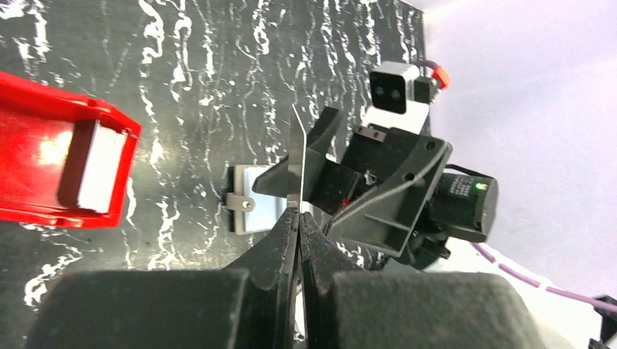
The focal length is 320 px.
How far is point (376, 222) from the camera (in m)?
0.245
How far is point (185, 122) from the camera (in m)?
0.431
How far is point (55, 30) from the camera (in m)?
0.340
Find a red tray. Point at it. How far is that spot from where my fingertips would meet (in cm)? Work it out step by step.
Where the fingertips would meet: at (297, 215), depth ≈ 14.9 cm
Red tray: at (41, 109), depth ≈ 30.8 cm
Forward = object depth - fingertip depth = 30.8 - 14.9 = 15.9 cm
Right of the fingertips ≈ -25.6 cm
Down from the fingertips ≈ -8.5 cm
Total distance = sqrt(forward^2 + right^2 + down^2) = sqrt(15.9^2 + (-25.6)^2 + (-8.5)^2) = 31.3 cm
